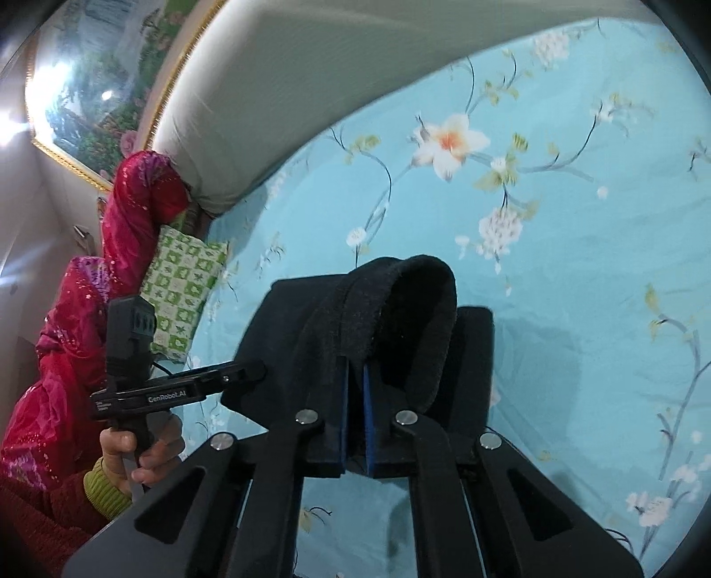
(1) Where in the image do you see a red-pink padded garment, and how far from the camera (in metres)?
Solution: (133,222), 0.54 meters
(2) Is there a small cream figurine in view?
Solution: no
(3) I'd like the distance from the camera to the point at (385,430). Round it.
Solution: 0.07 meters
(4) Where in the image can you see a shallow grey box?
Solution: not found
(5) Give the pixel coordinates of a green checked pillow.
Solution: (182,285)
